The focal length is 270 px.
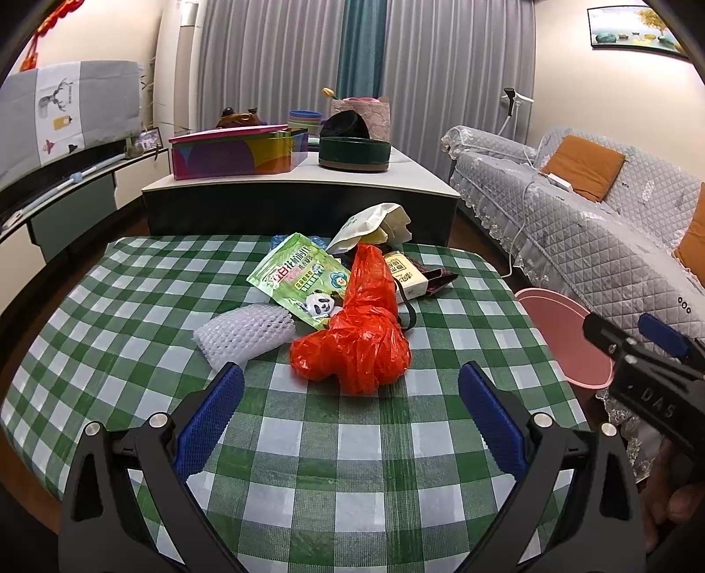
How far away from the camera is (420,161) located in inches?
81.94

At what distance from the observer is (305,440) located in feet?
0.583

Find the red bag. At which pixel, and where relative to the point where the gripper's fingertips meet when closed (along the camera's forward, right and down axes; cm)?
(357, 339), offset (5.8, 0.3, 0.2)

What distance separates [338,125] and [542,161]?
1.597 meters

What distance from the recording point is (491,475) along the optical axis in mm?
152

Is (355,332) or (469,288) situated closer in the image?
(355,332)

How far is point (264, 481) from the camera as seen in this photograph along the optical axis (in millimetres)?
145

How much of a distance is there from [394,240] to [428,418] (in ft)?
0.942

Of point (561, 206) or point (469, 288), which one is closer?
point (469, 288)

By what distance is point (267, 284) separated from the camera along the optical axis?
0.262m

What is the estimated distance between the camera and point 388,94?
1.749 metres

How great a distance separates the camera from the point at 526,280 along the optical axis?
993 mm

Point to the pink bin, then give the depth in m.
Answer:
[562,334], 0.441 m

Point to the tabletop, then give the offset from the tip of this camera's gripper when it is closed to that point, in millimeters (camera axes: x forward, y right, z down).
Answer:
(308, 440), offset (47, -33, 80)

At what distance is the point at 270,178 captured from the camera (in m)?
0.401

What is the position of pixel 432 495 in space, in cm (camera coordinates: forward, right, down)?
(14.3, 5.6, 14.7)

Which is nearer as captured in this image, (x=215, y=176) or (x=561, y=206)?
(x=215, y=176)

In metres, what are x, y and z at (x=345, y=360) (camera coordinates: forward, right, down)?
(0.181, -0.005, 0.050)

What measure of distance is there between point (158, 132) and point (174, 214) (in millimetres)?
1615

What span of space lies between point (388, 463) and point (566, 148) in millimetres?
1862
